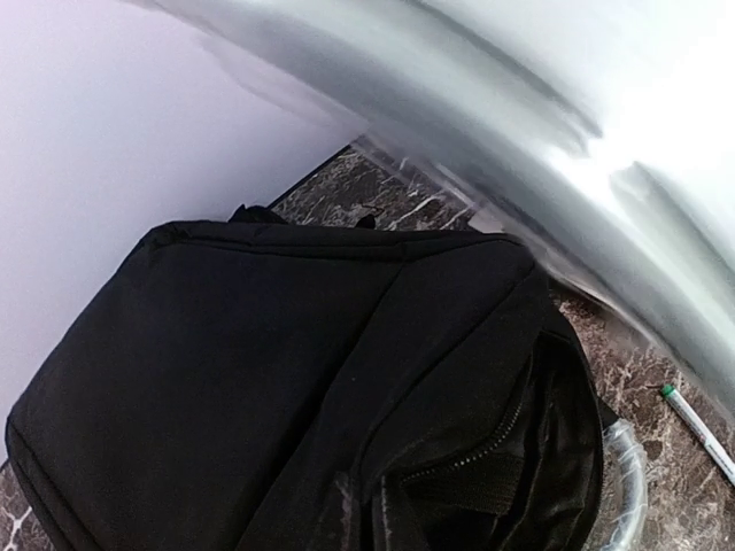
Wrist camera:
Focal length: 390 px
The point at <206, 295> closer than 400 mm to the lens?
a: No
b: Yes
b: Yes
What distance is the point at <203, 367> from the camera at?
a: 254 mm
b: 135 mm
a: 254 mm
Given the point at <215, 208> and the point at <94, 132>, return the one farther from the camera.
a: the point at <215, 208>
b: the point at <94, 132>
a: the point at <215, 208>
The point at <70, 200> and the point at <148, 463>: which of them is farther from the lens?
a: the point at <70, 200>
b: the point at <148, 463>
a: the point at <70, 200>
Depth estimate for the point at <130, 111>, please.
a: 329 mm
b: 42 mm
c: 84 mm
d: 166 mm
a: 329 mm
I'd like to know the distance between the point at <215, 208> and the point at <206, 295>.
a: 99 mm
b: 193 mm
b: 193 mm
